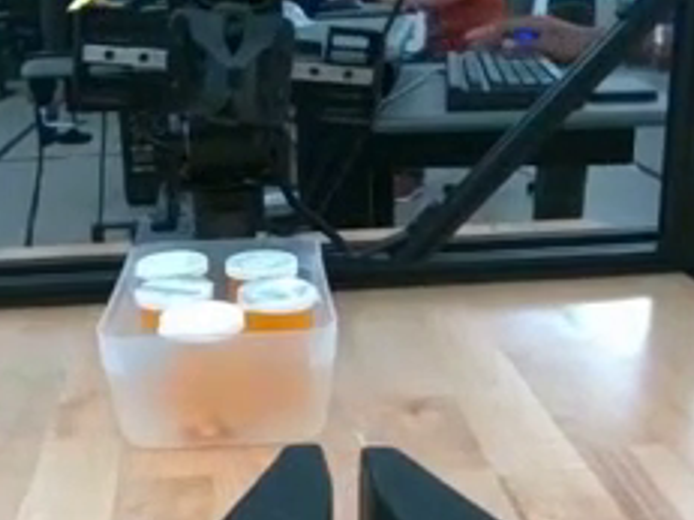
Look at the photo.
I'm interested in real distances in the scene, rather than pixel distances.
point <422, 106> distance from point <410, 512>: 114 cm
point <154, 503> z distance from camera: 46 cm
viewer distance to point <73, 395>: 58 cm
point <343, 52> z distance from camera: 61 cm
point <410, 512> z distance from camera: 9 cm
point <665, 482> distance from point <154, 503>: 24 cm
